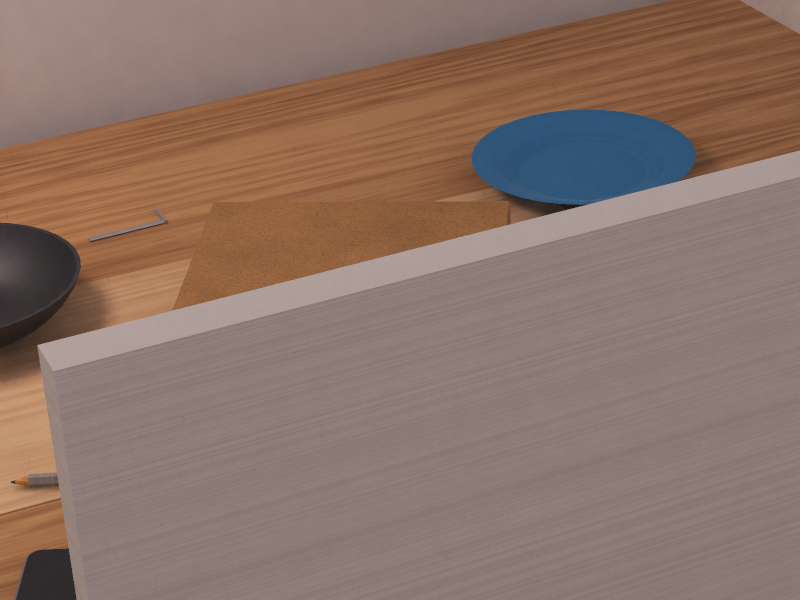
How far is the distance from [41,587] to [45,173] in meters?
0.586

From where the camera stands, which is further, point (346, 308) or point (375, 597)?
point (375, 597)

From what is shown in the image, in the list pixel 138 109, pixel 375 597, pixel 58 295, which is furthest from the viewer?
pixel 138 109

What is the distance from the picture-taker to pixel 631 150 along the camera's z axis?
1.684m

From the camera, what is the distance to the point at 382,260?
0.760 meters

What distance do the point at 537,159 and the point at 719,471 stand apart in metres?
0.849

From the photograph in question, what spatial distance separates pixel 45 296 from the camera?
150.3cm

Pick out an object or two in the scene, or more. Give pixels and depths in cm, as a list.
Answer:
- plate (582,156): 168.2 cm

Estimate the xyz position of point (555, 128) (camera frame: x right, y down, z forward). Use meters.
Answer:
(0.128, -0.141, 1.711)

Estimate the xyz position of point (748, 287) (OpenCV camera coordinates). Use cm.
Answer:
(13.6, -0.5, 81.6)

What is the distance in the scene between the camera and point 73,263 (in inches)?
58.77

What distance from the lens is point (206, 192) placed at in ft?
5.478

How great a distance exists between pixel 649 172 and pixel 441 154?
0.577ft

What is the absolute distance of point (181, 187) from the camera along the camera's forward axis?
5.513 feet

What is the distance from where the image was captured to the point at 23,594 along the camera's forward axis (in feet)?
3.930

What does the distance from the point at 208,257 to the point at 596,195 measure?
333 mm

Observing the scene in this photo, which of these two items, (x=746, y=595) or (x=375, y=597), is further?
(x=746, y=595)

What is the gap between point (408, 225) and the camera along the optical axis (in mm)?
1484
